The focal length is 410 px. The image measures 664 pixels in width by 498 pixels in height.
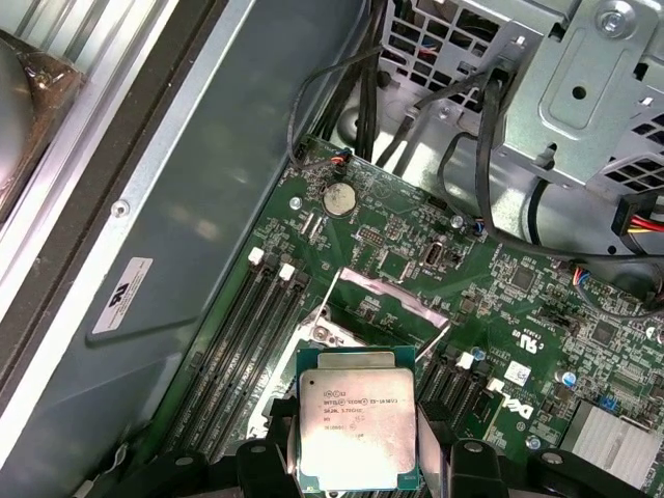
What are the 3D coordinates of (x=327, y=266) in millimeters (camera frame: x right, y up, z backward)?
(-3, -7, -256)

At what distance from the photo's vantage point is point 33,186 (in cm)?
28.7

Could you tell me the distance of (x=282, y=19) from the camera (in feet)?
0.522

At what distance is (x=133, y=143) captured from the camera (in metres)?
0.110

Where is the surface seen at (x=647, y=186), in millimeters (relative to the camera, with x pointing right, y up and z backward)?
(192, 41, -246)

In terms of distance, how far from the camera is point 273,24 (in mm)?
153

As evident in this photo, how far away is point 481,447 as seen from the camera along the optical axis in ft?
0.351

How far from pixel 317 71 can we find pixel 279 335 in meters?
0.158

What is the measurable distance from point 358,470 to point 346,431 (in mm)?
15

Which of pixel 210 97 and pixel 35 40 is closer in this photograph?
pixel 210 97

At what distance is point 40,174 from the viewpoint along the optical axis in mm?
287

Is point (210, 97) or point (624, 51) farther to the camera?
point (624, 51)

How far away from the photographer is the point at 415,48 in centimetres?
23.4

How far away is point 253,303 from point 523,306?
166mm

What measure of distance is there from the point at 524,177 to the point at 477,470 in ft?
0.722

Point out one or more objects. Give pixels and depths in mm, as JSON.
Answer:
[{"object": "shiny cpu cover", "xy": [390, 289], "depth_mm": 253}]

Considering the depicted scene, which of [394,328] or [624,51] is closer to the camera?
[624,51]

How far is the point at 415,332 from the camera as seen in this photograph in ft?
0.825
